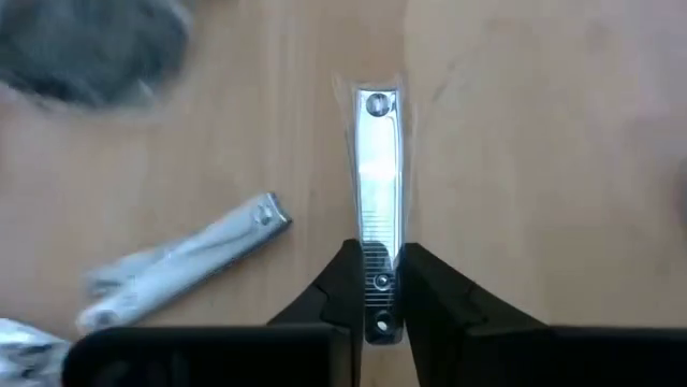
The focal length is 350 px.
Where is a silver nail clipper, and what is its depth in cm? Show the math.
Position in the image: (156, 273)
Edge pixels: (85, 309), (287, 215)
Span in the image = sqrt((287 - 85)**2 + (309 - 215)**2) = 223 px
True span ~ 8.1 cm
Depth = focal length * true span / span in the image = 350 * 8.1 / 223 = 12.7 cm
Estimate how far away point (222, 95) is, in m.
0.171
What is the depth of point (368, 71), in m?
0.183
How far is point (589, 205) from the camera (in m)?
0.158
